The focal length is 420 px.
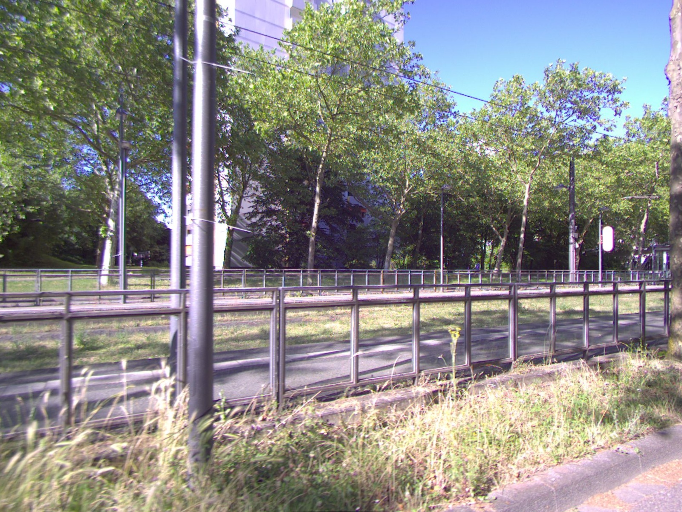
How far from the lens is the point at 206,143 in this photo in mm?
2310

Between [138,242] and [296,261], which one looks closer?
[296,261]

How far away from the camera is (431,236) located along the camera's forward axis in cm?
5087

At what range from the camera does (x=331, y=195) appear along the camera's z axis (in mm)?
41970

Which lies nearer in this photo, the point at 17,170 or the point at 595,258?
the point at 17,170

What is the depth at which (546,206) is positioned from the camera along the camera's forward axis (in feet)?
138

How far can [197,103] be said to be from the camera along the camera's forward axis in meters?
2.21

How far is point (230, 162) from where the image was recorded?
2487 cm

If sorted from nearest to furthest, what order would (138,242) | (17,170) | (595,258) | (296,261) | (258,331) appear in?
(258,331) → (17,170) → (296,261) → (138,242) → (595,258)

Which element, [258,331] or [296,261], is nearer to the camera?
[258,331]

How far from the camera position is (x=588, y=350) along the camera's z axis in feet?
18.3

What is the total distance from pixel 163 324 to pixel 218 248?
4160 cm

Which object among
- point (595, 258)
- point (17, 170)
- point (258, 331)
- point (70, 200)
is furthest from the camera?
point (595, 258)

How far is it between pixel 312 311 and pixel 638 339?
7735 millimetres

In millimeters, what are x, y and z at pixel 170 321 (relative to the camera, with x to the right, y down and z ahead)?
(-4041, 1490, 9980)

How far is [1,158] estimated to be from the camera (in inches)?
944

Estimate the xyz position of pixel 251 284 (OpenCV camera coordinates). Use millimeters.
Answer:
(-693, 213, 3241)

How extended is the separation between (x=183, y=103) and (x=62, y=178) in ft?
107

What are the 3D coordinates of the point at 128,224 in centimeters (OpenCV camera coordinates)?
(-3009, -427, 5978)

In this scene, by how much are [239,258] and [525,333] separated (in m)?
43.3

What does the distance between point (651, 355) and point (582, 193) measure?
42.9 m

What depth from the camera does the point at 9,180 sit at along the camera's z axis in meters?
24.9

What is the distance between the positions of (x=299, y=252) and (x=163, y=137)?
4014cm
